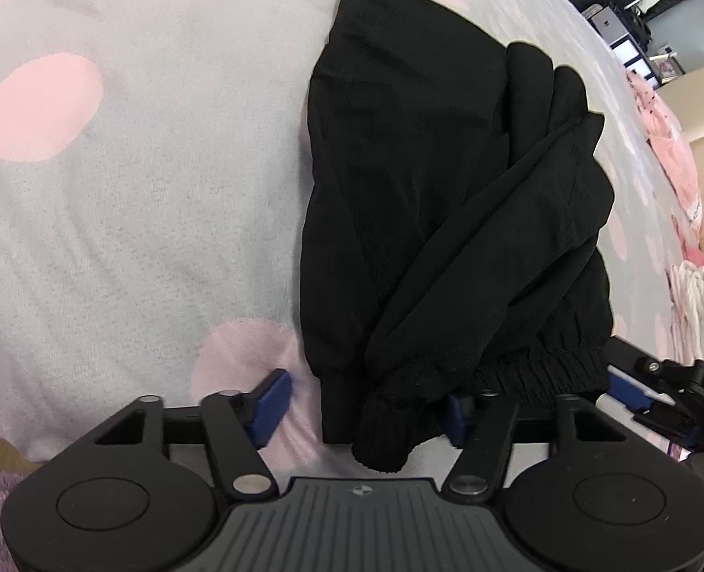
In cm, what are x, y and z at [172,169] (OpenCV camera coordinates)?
(-8.3, -5.4, 15.0)

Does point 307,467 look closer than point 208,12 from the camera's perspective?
Yes

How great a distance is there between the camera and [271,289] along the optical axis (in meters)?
0.161

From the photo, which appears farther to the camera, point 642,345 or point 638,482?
point 642,345

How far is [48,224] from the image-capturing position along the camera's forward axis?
0.117 meters

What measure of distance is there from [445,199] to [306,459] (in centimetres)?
15.9

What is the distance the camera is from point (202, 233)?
152 mm

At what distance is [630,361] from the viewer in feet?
0.581

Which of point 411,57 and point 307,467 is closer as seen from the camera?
point 307,467

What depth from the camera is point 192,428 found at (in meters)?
0.087

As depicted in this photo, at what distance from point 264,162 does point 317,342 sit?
9.1cm

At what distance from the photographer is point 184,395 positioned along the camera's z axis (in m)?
0.133

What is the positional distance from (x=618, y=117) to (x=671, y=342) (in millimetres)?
495

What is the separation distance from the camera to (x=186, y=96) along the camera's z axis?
160mm

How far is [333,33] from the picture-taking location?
0.211 m

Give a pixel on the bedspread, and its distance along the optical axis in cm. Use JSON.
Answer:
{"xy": [113, 237], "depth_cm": 13.2}

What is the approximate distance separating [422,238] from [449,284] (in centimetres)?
3.5

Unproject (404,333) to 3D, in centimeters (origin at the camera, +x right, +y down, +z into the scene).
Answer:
(2.2, 2.0, 15.5)
